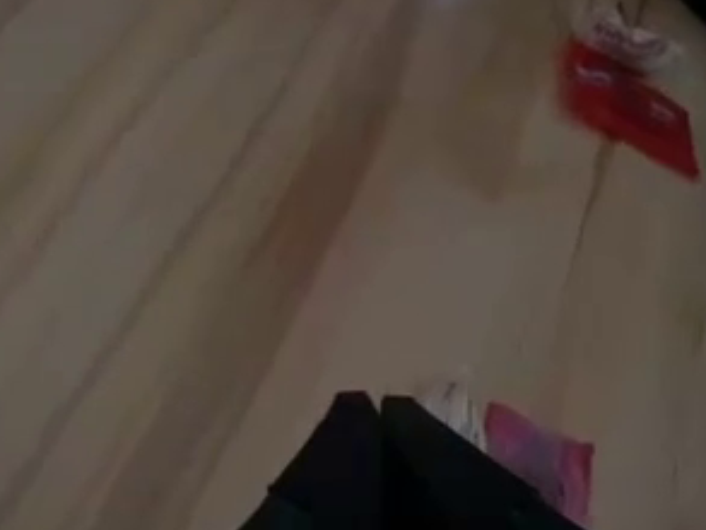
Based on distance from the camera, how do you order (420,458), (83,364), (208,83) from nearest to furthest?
(420,458) → (83,364) → (208,83)

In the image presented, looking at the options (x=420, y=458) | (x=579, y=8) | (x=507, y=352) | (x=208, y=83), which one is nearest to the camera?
(x=420, y=458)

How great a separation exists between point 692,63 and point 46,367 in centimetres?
45.7

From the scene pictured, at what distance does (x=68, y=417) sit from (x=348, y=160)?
16.1cm

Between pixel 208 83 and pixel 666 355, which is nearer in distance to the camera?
pixel 208 83

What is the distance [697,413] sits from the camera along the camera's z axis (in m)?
0.392

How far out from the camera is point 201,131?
0.301m

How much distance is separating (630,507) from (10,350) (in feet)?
0.869

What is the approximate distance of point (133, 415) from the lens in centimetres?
24.5

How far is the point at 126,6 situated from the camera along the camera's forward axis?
1.000ft

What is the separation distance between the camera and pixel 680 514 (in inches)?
14.11

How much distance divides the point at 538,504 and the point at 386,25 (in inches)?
13.30

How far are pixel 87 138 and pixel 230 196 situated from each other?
5.5 centimetres

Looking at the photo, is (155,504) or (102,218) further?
(102,218)

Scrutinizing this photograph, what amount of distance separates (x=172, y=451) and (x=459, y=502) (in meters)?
0.190

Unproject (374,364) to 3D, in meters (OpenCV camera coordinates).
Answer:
(0.008, 0.039, 0.301)

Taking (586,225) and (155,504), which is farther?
(586,225)

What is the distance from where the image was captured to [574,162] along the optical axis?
0.417 m

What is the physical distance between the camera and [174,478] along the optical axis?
0.244 m

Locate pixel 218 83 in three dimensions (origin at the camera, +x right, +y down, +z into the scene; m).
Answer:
(-0.054, -0.072, 0.314)

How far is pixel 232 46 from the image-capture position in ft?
1.068

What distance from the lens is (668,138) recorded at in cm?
47.3

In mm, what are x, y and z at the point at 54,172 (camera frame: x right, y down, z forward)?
(-102, -31, 263)
